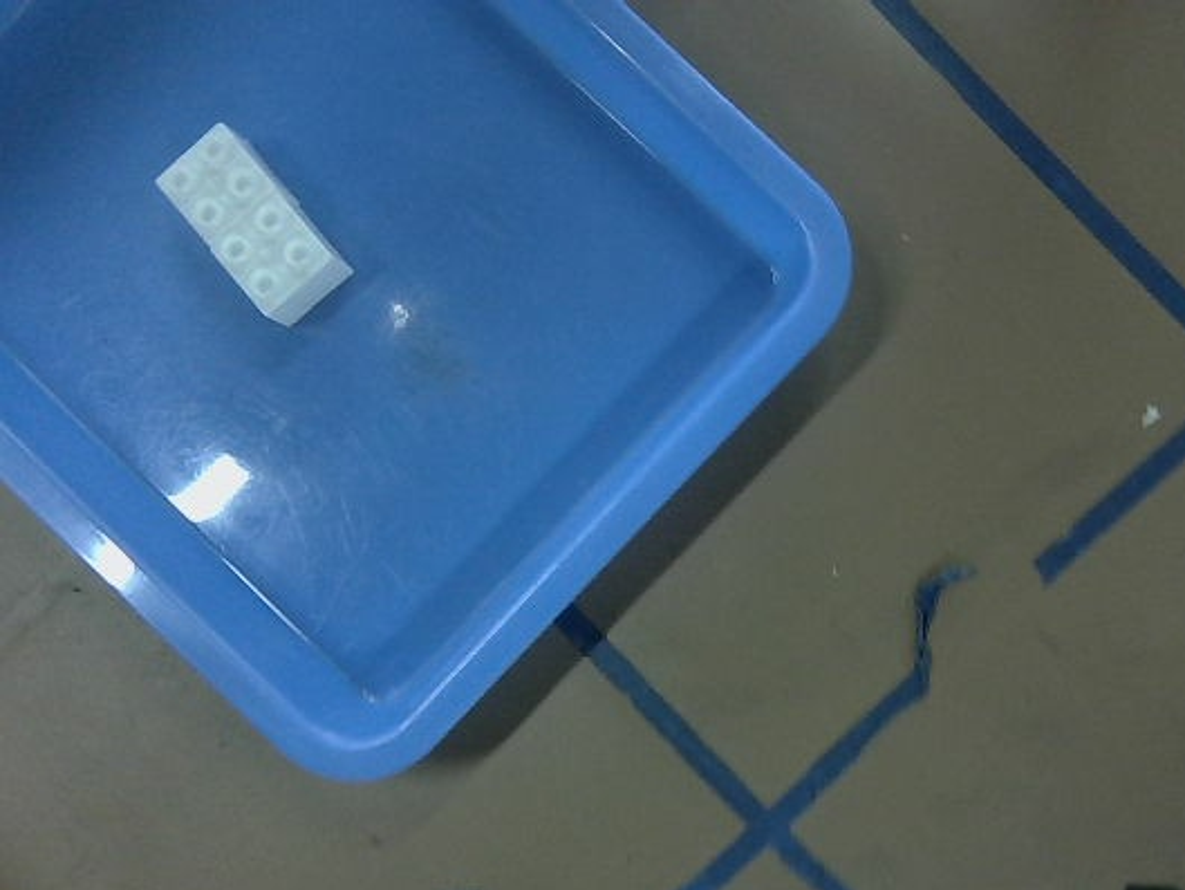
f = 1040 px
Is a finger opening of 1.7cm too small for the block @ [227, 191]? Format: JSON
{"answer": true}
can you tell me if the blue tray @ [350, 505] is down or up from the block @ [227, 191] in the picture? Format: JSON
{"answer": "down"}
